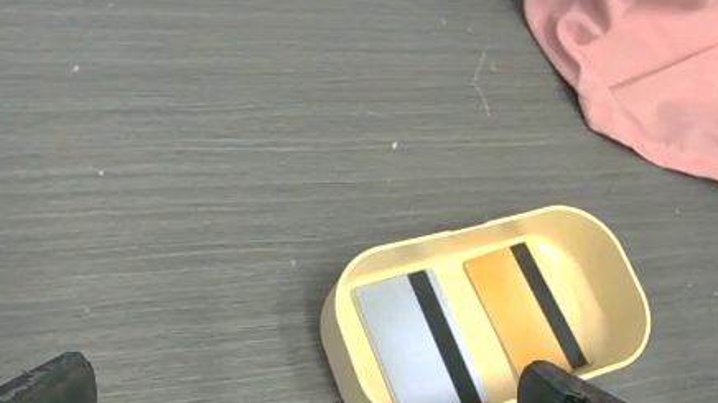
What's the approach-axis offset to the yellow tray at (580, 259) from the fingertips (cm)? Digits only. 21.9
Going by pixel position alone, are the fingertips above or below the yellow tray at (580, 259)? below
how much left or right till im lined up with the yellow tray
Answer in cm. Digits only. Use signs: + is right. 16.9
